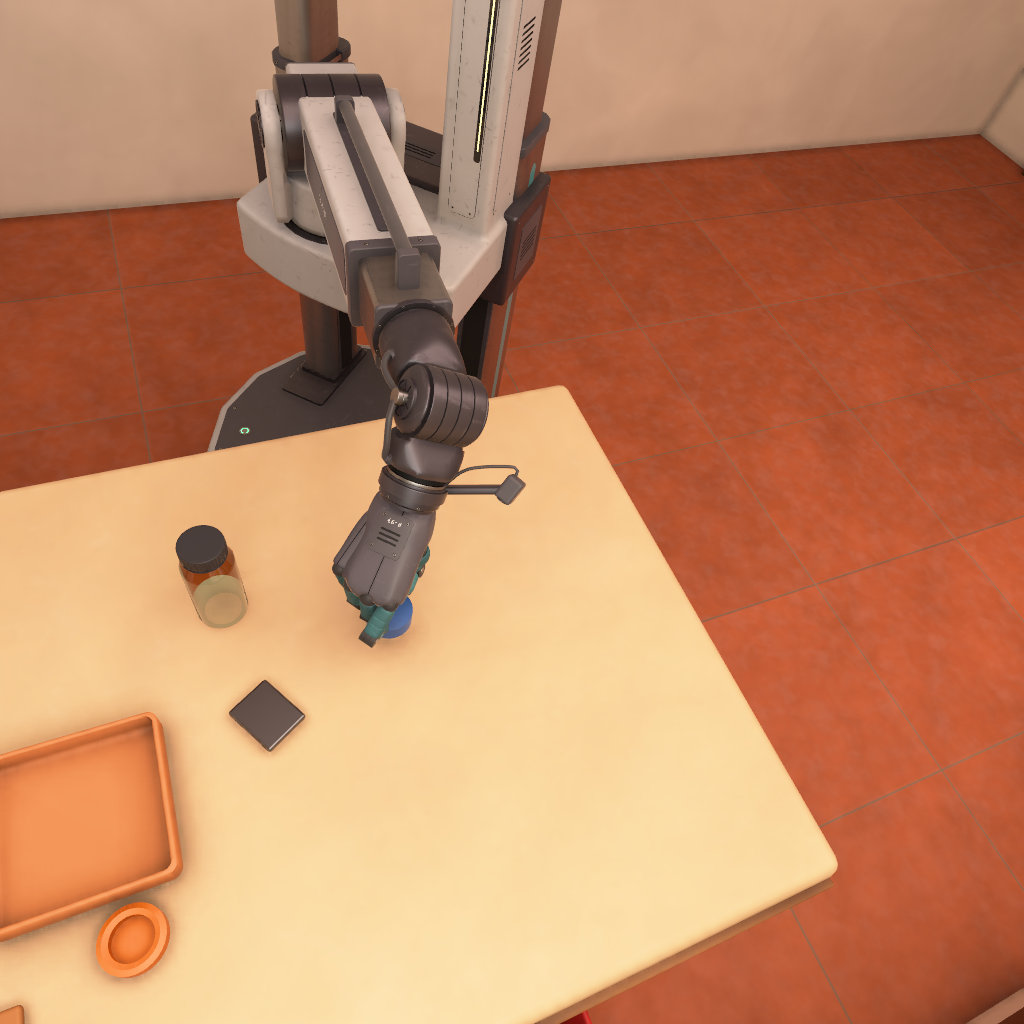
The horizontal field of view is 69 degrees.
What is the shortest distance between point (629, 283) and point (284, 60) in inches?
59.29

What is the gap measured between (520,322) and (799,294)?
40.00 inches

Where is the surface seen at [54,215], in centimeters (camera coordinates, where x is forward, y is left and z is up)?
(222.6, 137.1, 88.9)

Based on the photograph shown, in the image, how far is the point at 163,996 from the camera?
606 mm

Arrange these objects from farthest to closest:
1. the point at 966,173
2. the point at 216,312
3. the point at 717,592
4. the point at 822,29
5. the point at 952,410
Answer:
the point at 966,173
the point at 822,29
the point at 952,410
the point at 216,312
the point at 717,592

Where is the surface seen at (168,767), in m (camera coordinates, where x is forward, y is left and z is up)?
(0.699, 0.323, -0.241)

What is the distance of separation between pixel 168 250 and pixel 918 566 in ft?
7.508

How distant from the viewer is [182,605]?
0.802m

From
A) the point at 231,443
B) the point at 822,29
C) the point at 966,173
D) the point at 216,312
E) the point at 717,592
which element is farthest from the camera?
the point at 966,173

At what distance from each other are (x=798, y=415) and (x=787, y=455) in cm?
17.6

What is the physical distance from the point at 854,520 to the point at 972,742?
0.602 meters

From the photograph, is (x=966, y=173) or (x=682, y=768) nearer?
(x=682, y=768)

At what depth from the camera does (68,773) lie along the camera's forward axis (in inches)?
27.01

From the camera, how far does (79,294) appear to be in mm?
2054

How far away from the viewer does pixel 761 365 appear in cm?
229.9

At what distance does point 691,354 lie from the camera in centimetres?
228.1

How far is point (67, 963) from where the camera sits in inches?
23.98

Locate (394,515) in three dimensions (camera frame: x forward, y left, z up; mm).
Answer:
(688, 109, -3)

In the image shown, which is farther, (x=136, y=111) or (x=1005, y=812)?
(x=136, y=111)

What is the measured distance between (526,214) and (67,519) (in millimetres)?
774

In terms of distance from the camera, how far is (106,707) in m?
0.729

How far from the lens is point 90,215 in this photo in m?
2.250
